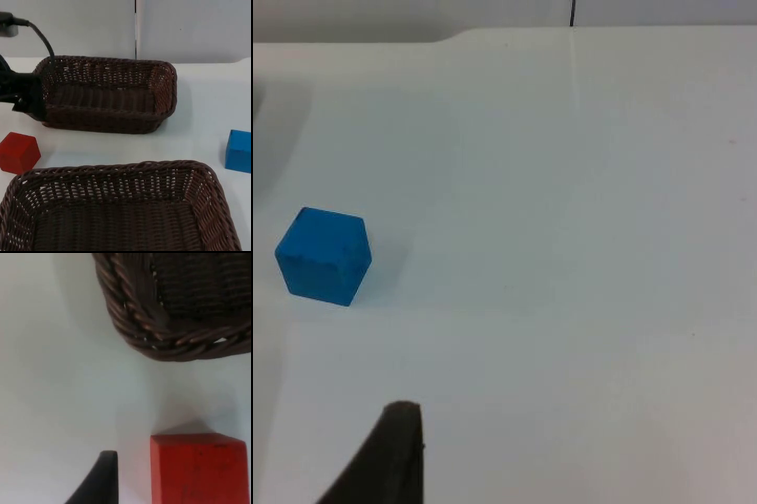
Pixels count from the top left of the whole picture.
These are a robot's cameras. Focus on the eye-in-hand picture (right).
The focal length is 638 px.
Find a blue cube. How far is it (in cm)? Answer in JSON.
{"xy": [324, 255], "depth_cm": 45.0}
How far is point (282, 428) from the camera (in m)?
0.42
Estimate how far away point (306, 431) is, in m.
0.42
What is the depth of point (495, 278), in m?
0.49
